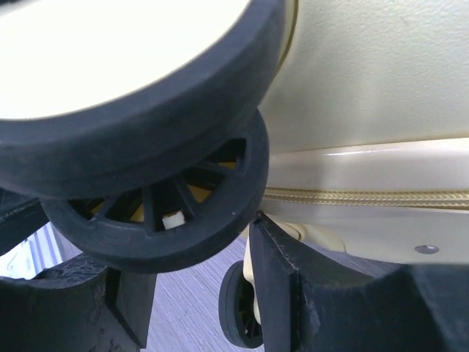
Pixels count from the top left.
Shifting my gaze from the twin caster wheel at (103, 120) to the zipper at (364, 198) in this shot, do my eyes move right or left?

right

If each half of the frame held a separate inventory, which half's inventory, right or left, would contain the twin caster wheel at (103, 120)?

left

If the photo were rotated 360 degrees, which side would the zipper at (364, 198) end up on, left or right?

right

